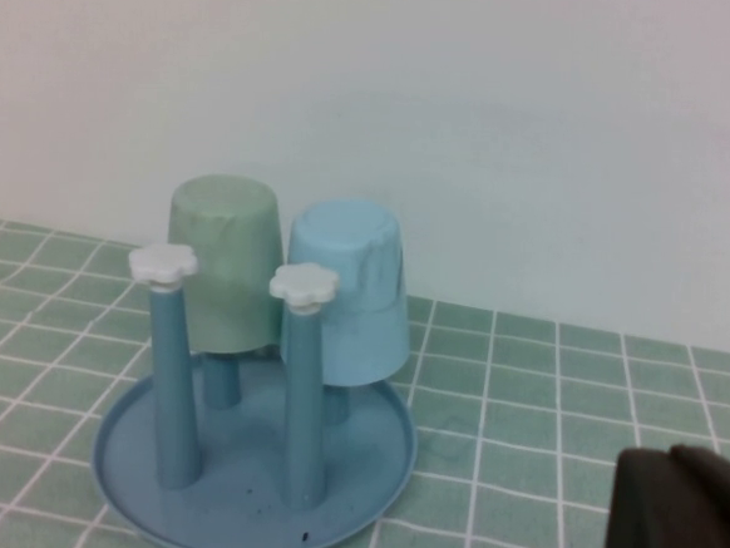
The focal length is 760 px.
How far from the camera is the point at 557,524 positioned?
34.6cm

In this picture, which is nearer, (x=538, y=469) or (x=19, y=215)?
(x=538, y=469)

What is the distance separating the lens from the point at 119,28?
46.6 centimetres

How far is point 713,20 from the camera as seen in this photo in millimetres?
391

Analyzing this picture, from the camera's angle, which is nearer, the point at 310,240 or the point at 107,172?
the point at 310,240

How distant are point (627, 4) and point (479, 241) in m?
0.16

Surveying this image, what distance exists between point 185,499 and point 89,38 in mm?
295

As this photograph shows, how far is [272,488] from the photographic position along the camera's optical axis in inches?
13.68

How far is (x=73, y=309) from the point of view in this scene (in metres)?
0.46

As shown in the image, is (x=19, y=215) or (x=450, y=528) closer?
(x=450, y=528)

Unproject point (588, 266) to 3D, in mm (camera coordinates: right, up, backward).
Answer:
(137, 5, -468)

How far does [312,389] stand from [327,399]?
59 mm

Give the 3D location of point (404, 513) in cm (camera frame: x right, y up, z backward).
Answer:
(1.8, -11.0, -34.4)

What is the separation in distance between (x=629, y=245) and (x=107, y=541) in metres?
0.33

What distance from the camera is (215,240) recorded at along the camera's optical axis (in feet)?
1.09

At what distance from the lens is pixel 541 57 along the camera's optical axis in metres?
0.42

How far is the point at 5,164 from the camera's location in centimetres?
53.2

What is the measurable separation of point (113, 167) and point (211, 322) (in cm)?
21.2

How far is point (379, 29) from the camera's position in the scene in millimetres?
431

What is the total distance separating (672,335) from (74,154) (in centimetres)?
40.6

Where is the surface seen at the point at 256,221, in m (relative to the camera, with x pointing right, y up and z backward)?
(-0.048, 0.023, -0.337)
